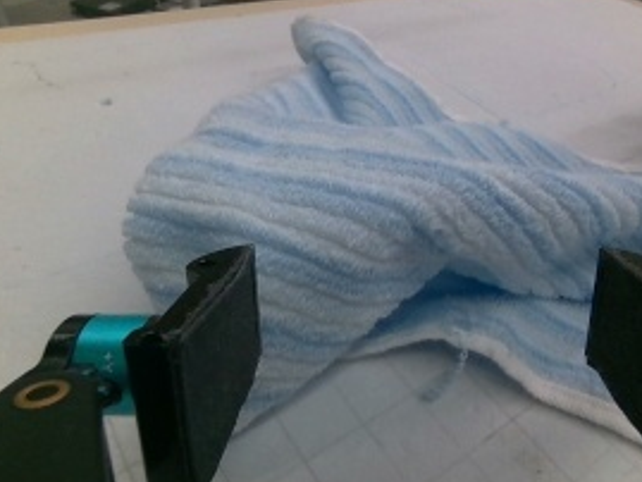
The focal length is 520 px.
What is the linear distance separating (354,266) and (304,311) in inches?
0.78

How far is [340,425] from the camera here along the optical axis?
0.493 feet

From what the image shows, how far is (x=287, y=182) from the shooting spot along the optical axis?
15.9 centimetres

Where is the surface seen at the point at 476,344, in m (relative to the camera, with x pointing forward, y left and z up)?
(0.170, -0.052, -0.035)

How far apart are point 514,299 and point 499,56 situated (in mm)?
255

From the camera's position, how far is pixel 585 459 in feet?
0.469

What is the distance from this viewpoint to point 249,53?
34.2 centimetres

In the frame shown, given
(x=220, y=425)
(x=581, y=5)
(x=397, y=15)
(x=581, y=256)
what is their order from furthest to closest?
(x=581, y=5) > (x=397, y=15) > (x=581, y=256) > (x=220, y=425)

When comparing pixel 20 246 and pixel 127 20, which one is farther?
pixel 127 20

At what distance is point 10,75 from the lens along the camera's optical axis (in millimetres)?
300

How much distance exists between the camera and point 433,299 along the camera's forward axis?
180 millimetres

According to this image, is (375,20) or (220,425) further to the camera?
(375,20)

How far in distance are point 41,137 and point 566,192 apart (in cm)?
23.1

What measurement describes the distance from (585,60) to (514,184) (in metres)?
0.285

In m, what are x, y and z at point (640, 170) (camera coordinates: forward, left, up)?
(0.264, -0.173, 0.038)

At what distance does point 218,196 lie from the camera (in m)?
0.150

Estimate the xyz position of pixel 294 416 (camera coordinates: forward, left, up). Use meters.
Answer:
(0.152, 0.007, -0.052)

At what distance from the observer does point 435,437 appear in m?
0.148

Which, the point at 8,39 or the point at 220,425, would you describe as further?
the point at 8,39

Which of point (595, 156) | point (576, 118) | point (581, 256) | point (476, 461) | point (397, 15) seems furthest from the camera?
point (397, 15)

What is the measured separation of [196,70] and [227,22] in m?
0.080

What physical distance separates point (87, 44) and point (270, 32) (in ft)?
0.382

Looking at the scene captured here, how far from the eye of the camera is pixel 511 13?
1.476ft
